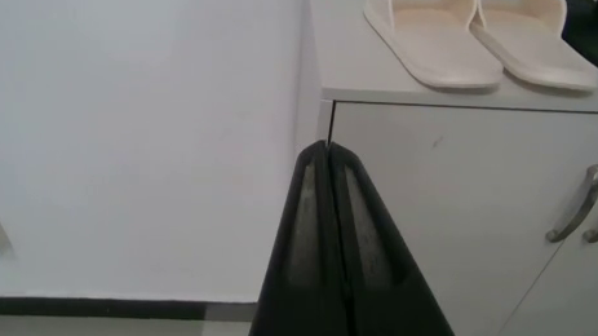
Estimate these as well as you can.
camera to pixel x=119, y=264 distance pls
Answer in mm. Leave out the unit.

731

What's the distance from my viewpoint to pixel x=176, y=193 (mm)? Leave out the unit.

641

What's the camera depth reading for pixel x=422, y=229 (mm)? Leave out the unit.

365

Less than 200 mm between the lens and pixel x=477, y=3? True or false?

false

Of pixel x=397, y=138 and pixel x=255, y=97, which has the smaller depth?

pixel x=397, y=138

